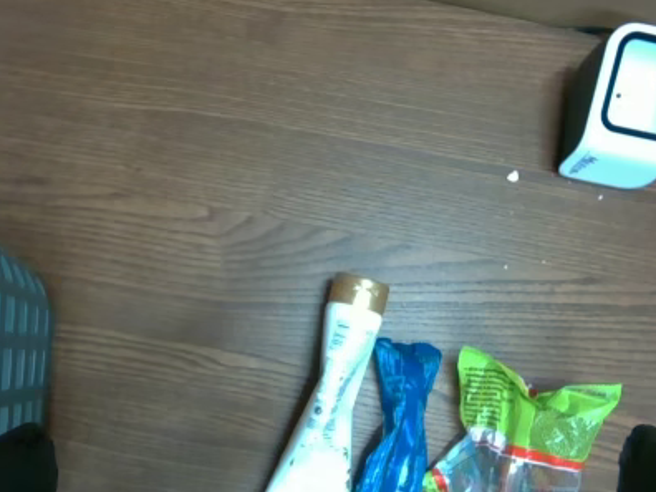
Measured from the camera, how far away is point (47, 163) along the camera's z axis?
48.6cm

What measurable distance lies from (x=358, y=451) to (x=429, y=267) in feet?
0.574

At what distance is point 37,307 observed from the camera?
397 millimetres

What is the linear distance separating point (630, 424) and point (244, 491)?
0.350m

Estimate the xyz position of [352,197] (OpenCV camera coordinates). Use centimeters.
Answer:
(2.2, -4.4, 50.2)

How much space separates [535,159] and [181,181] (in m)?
0.338

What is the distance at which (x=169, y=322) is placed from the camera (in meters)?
0.466

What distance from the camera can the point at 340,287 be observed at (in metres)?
0.446

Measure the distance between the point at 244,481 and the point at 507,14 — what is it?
1.691ft

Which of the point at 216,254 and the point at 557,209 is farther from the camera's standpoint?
the point at 557,209

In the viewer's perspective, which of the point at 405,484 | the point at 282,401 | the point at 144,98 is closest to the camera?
the point at 405,484

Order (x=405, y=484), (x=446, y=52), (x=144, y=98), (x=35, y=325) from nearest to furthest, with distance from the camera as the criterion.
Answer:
(x=35, y=325) → (x=405, y=484) → (x=144, y=98) → (x=446, y=52)

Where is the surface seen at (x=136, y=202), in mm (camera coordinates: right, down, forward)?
(-172, -38, 485)

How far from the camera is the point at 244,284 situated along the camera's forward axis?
1.569 ft

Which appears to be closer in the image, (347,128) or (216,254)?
(216,254)

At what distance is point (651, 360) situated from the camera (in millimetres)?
494

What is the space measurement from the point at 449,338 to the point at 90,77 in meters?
0.411

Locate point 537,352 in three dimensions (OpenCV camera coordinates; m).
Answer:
(0.191, 0.097, 0.487)

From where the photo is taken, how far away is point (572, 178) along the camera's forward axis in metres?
0.523

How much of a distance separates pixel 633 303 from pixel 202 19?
0.494 m

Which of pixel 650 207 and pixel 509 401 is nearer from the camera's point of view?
pixel 509 401

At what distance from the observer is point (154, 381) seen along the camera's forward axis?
0.455m

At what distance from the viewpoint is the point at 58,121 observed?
495mm
